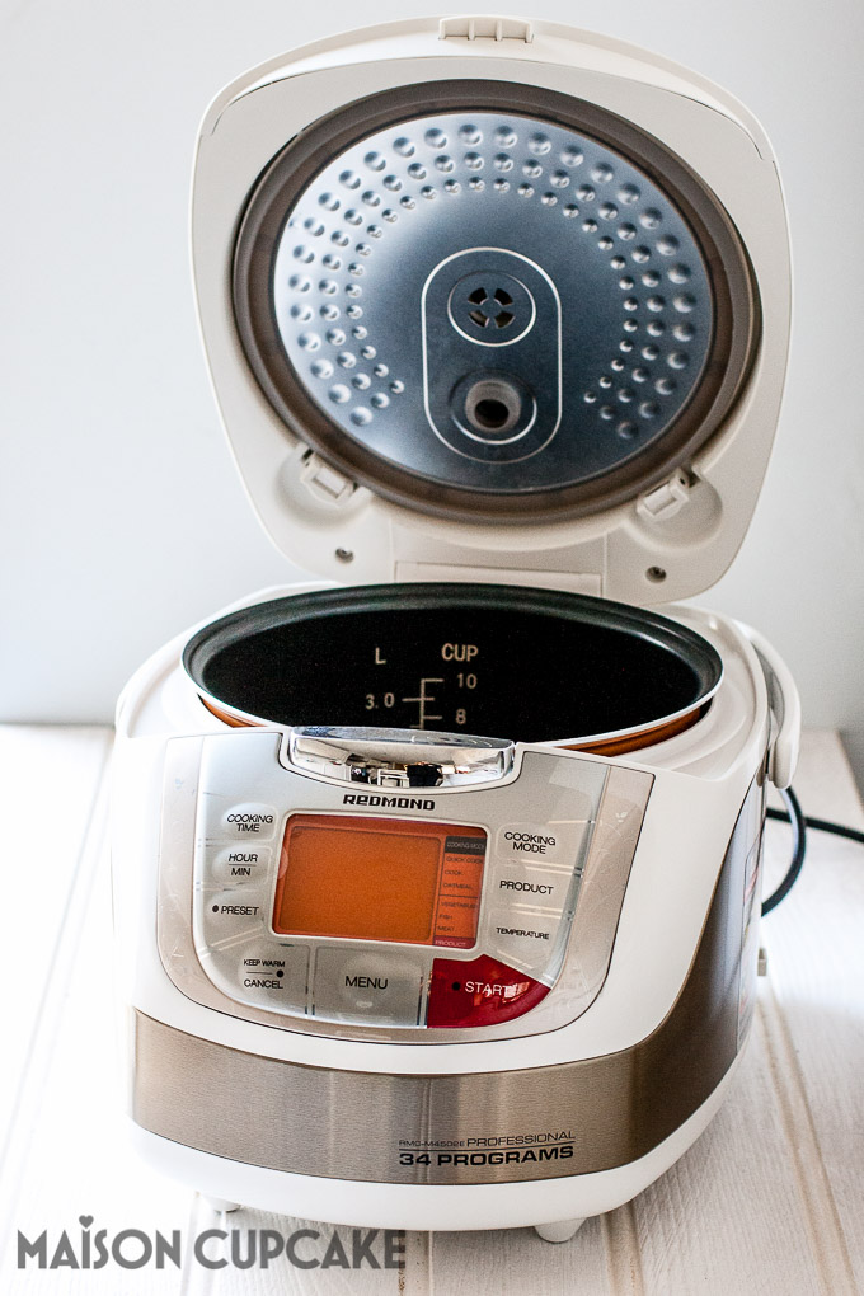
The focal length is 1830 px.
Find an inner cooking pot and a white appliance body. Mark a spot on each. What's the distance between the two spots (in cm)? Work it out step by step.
Inner cooking pot: pixel (459, 665), depth ≈ 91.5 cm
White appliance body: pixel (530, 844), depth ≈ 73.0 cm
Difference across the image ≈ 7.4 cm
Depth difference = 91.5 - 73.0 = 18.5 cm
Distance = √(difference across the image² + depth difference²) = √(7.4² + 18.5²) = 19.9 cm
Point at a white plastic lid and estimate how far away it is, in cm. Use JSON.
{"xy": [493, 319], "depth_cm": 84.8}
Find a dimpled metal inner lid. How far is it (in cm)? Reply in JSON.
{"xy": [489, 305], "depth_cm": 84.3}
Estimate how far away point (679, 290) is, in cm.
82.6
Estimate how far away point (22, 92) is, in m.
1.002
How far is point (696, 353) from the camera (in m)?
0.841
